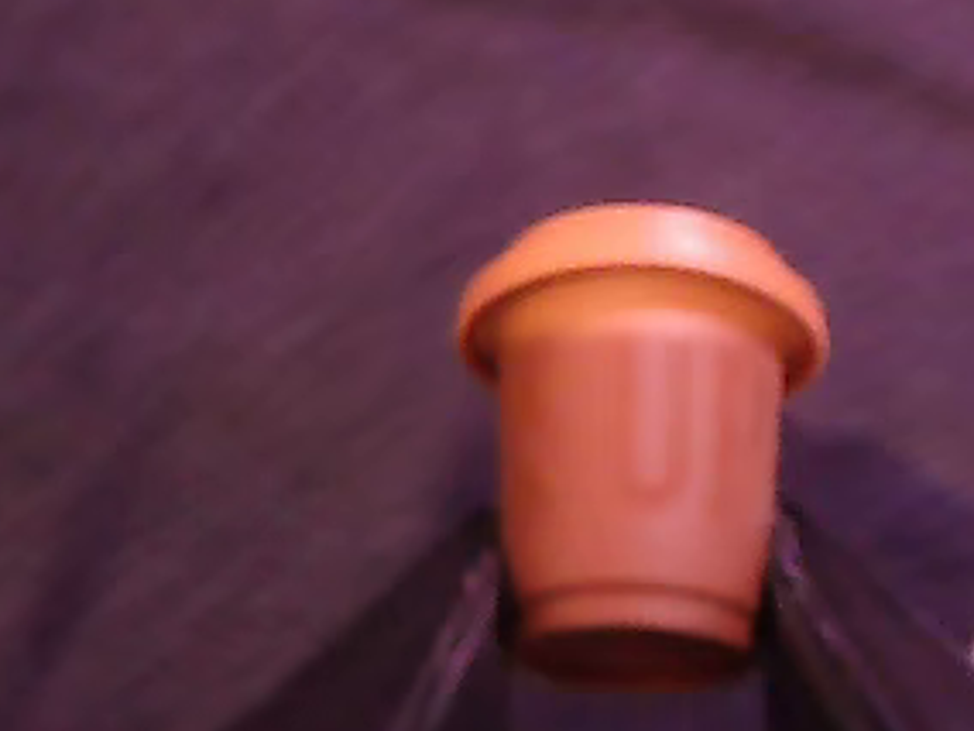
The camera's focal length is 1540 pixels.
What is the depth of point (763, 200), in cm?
32.0
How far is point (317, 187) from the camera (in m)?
0.295
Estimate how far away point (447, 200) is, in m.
0.299
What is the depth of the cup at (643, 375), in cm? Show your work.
Physical span ≈ 3.7 cm
Endpoints: (643, 207), (643, 688)
Apparent span = 688 - 207 = 481 px
Distance = focal length · physical span / apparent span = 1540 · 3.7 / 481 = 11.8 cm
